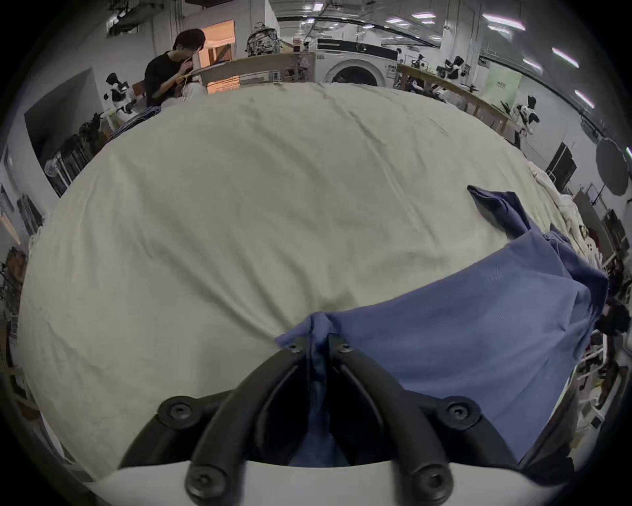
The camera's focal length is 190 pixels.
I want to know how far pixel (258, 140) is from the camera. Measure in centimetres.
21.1 centimetres
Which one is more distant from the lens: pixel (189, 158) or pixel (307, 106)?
pixel (307, 106)
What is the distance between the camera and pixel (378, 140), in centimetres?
22.8 centimetres
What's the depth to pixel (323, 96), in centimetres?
36.3 centimetres
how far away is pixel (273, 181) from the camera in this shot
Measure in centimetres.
16.7 centimetres
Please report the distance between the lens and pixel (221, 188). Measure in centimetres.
15.9 centimetres
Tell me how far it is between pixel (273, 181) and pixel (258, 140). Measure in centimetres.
9.7 centimetres
